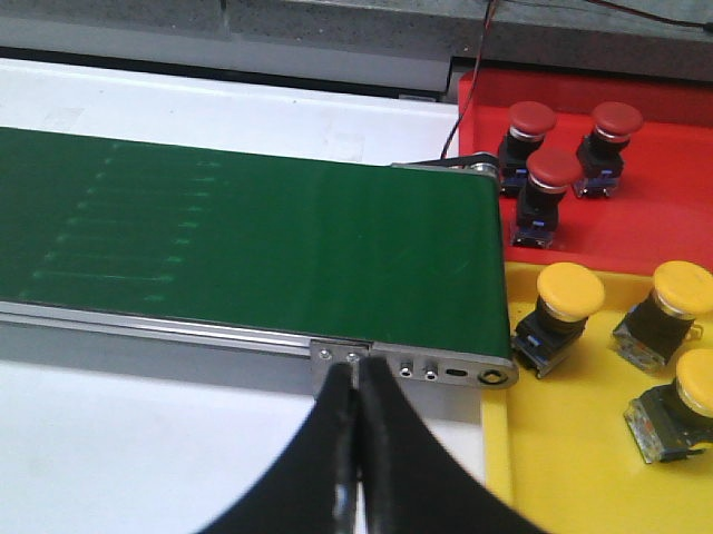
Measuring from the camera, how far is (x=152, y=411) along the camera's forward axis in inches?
13.54

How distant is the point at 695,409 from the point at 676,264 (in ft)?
0.30

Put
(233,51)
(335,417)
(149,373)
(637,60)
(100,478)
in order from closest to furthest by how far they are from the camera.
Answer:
(335,417) < (100,478) < (149,373) < (637,60) < (233,51)

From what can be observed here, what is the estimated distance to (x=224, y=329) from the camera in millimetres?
305

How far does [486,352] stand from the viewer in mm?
295

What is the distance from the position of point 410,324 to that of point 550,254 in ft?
0.49

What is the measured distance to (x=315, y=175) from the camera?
0.39m

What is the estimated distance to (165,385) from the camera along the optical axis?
0.35 meters

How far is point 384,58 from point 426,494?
1.749 feet

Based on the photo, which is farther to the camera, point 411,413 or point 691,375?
point 691,375

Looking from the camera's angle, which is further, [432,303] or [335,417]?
[432,303]

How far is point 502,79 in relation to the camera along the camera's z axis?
543 mm

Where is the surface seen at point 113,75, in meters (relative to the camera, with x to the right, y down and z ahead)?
(-0.255, -0.191, 0.588)

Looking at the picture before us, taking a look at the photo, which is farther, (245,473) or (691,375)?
(245,473)

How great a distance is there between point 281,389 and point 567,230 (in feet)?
0.86

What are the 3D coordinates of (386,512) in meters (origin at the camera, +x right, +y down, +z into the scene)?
(0.004, 0.030, 0.064)

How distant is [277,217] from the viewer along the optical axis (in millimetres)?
357

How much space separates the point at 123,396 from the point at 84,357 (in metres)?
0.04

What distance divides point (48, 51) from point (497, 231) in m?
0.53

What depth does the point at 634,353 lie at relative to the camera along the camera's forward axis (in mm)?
362

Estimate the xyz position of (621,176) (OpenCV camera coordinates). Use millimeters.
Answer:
(239, -70, 493)

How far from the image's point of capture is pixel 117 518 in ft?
0.99

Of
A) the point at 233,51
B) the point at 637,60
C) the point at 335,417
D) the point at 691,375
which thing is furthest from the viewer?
the point at 233,51
